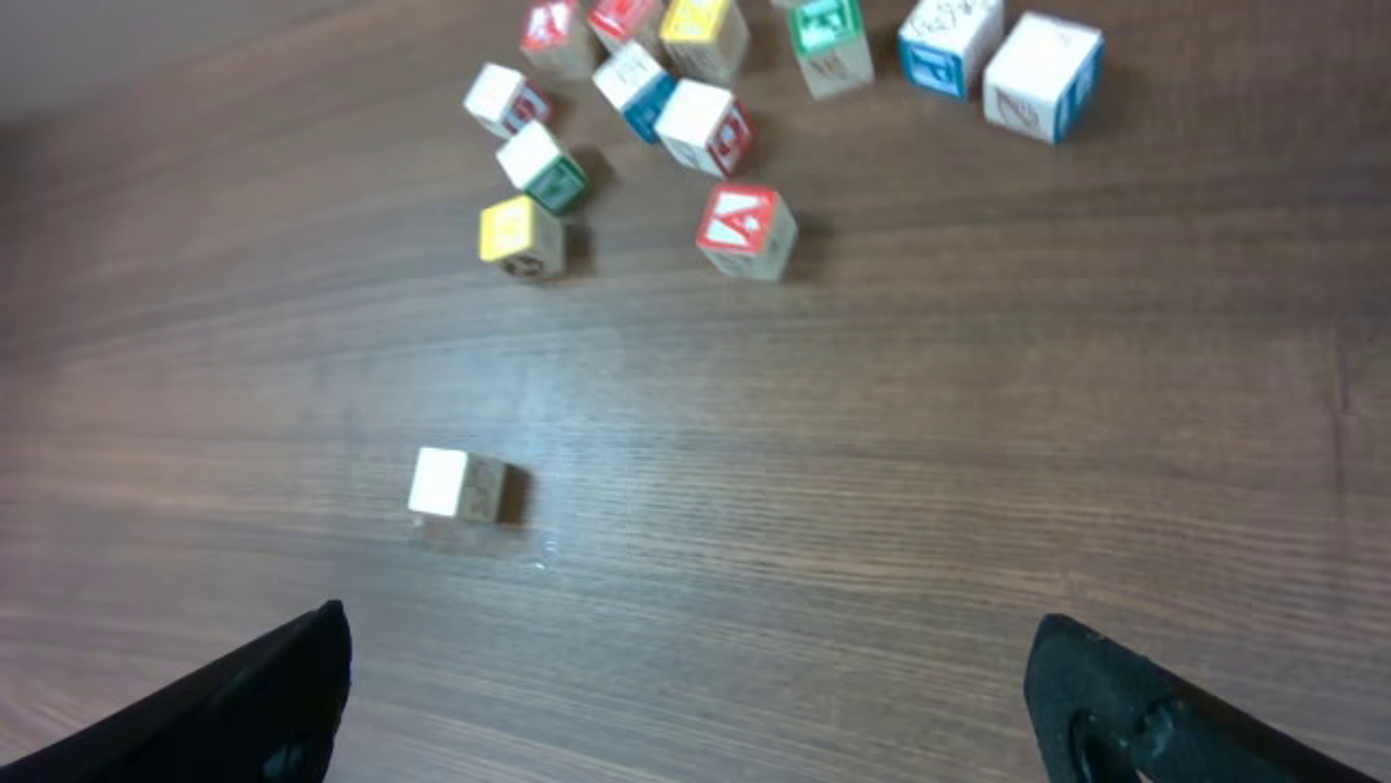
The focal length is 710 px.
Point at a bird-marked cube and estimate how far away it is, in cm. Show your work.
Position in the image: (1046, 66)
Opposite edges: (996, 57), (1089, 93)
Span in the image = √((1089 - 996)² + (93 - 57)²) = 100 px
Actual span ≈ 3.9 cm
Depth = focal length · actual span / span in the image = 710 · 3.9 / 100 = 27.7 cm
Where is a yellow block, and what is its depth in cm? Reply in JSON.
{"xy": [509, 218], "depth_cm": 35.7}
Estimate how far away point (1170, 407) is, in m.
0.245
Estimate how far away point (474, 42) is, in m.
0.456
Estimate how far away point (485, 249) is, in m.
0.359
